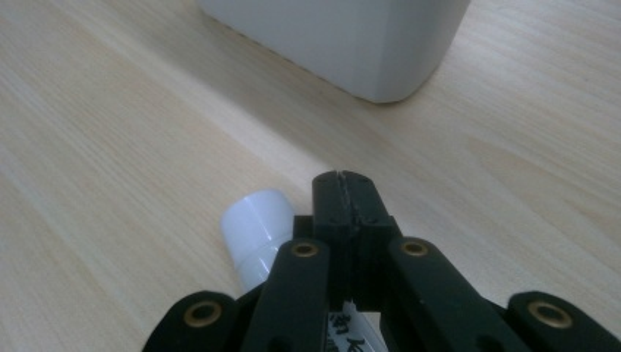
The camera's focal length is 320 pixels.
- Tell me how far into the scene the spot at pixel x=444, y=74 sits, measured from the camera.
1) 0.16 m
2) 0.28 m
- 1) 0.16 m
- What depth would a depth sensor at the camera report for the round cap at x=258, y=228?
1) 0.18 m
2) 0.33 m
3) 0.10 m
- 3) 0.10 m
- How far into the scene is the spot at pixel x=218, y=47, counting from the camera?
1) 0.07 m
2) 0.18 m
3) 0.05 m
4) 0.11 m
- 2) 0.18 m
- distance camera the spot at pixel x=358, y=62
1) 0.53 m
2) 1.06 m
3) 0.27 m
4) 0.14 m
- 4) 0.14 m
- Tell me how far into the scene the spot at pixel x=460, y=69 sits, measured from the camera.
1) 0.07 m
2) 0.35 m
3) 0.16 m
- 3) 0.16 m
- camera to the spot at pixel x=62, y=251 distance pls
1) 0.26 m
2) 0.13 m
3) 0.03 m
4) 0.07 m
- 2) 0.13 m
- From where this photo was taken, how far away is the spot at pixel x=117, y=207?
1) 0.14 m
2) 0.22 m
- 1) 0.14 m
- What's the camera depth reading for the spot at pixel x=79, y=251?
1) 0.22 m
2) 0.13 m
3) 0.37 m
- 2) 0.13 m
